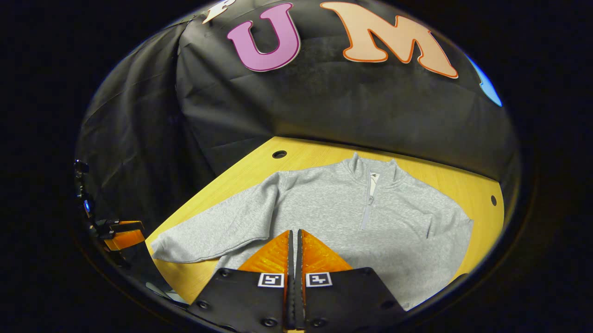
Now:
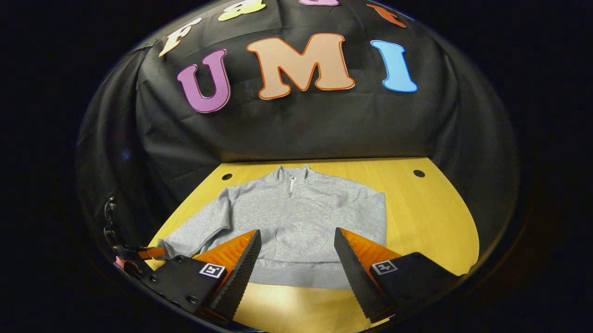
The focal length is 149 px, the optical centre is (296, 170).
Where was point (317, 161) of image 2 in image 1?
[399, 156]
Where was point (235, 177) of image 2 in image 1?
[291, 157]
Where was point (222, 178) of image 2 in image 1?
[273, 155]
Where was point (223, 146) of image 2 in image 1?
[281, 115]
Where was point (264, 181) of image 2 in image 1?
[334, 172]
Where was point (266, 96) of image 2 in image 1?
[353, 57]
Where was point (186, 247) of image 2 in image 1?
[197, 250]
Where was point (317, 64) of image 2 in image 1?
[415, 40]
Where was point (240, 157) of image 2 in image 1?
[301, 132]
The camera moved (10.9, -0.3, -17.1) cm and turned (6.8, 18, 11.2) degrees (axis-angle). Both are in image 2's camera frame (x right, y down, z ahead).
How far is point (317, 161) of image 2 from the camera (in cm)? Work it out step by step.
Same point in image 1: (399, 156)
Lens distortion: too large to triangulate
Depth by eye ≈ 68.0 cm
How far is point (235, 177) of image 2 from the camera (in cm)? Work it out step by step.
Same point in image 1: (291, 157)
Lens distortion: small
Without the rotation = (291, 157) rotated by (-6.8, -18, -11.2) degrees = (241, 181)
Disparity in x = 241 - 235 = 6 px, too small to triangulate
Depth by eye ≈ 65.3 cm
